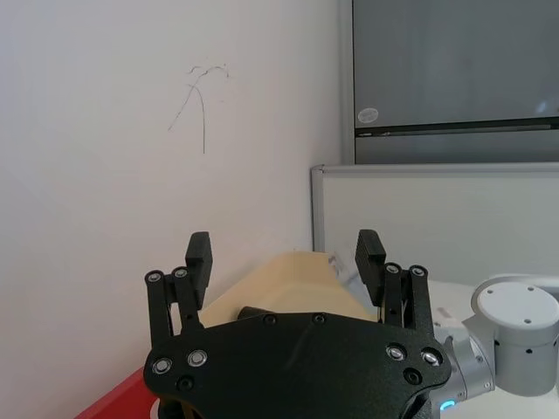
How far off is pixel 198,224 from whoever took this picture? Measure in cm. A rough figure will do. Roughly 58 centimeters.
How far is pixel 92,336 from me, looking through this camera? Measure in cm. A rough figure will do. Roughly 42 centimeters.
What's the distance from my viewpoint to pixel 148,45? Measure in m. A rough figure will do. Roughly 0.47 meters.
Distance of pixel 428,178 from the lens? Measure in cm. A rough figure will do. Roughly 85 centimeters.
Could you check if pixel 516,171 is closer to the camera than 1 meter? Yes.
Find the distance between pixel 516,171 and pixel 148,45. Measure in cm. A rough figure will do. Roughly 79 centimeters.
